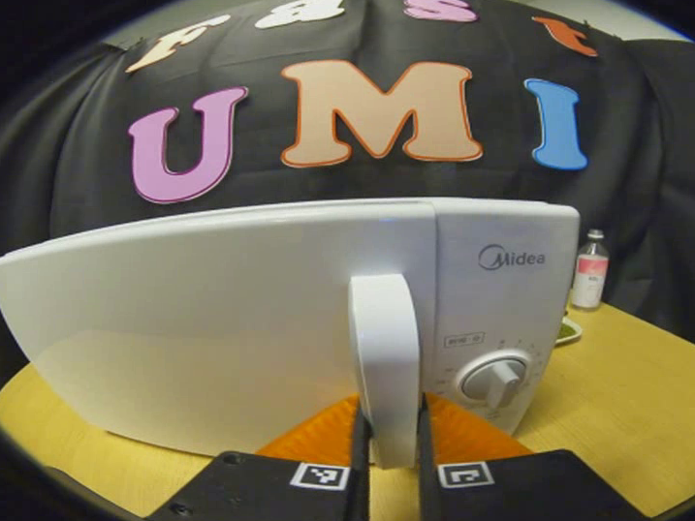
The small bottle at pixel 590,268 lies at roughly 40.1cm from the camera.
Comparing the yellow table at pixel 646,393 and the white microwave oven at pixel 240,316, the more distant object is the yellow table.
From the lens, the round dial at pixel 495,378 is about 12.7cm away.
